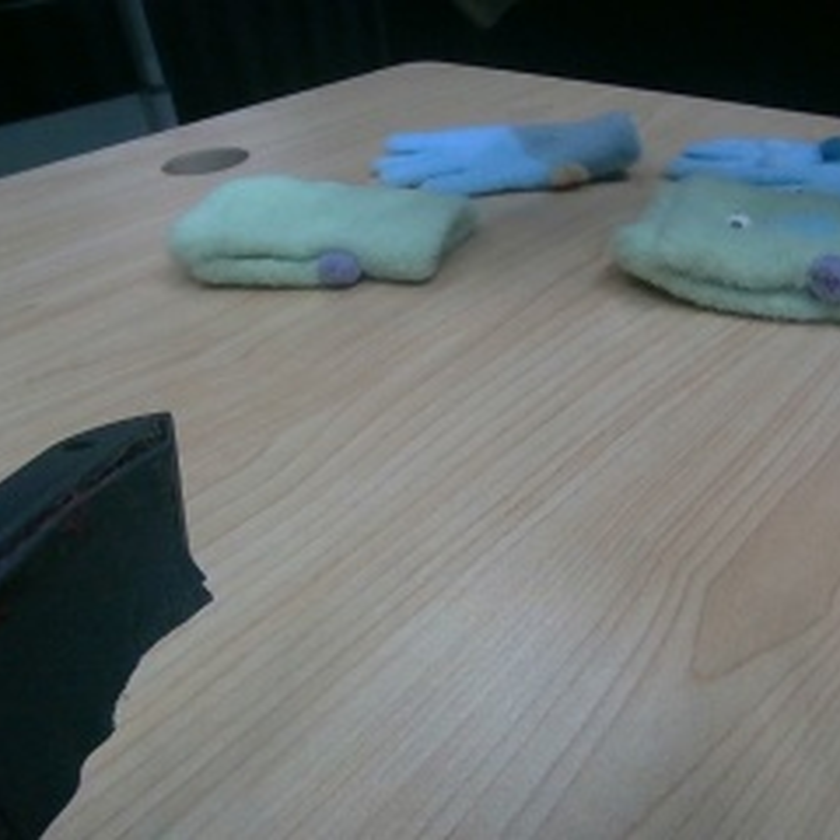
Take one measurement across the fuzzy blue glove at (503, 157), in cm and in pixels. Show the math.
Real size ≈ 13.1 cm
Endpoints: (376, 170), (637, 145)
Size in the image = √((637 − 376)² + (170 − 145)²) = 262 px
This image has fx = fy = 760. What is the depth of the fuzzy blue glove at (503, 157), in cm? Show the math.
Depth = focal length × real size ÷ size in the image = 760 × 13.1 ÷ 262 = 38.0 cm
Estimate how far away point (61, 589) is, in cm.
6.7
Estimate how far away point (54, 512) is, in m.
0.07
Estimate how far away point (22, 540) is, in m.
0.06
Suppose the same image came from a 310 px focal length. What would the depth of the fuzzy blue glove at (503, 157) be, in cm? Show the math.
Depth = focal length × real size ÷ size in the image = 310 × 13.1 ÷ 262 = 15.5 cm
